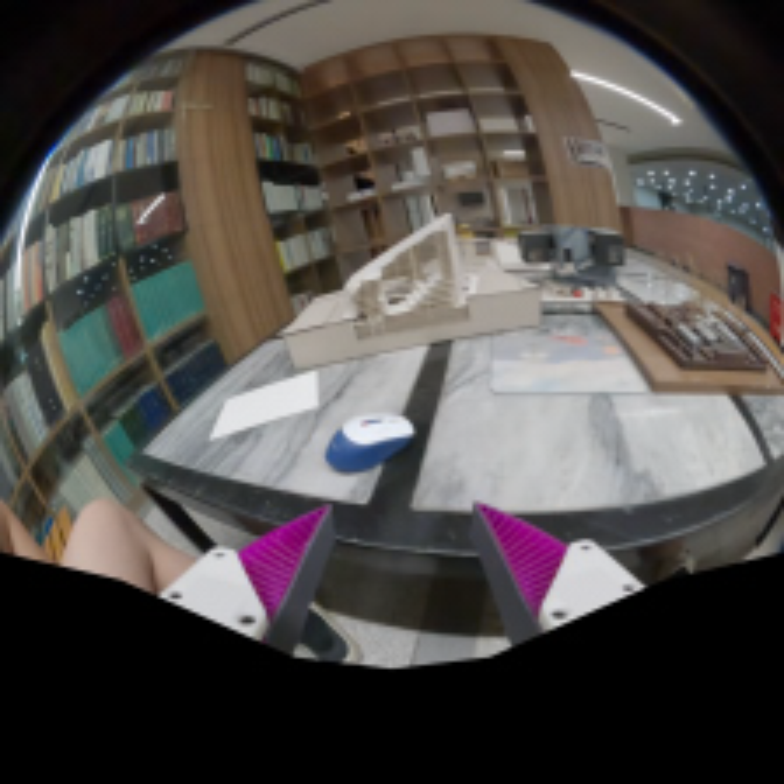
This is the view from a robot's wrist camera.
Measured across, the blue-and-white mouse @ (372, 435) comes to 6.3 cm.
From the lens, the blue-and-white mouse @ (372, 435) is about 34.9 cm away.
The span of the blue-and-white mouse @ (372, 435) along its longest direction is 10.8 cm.
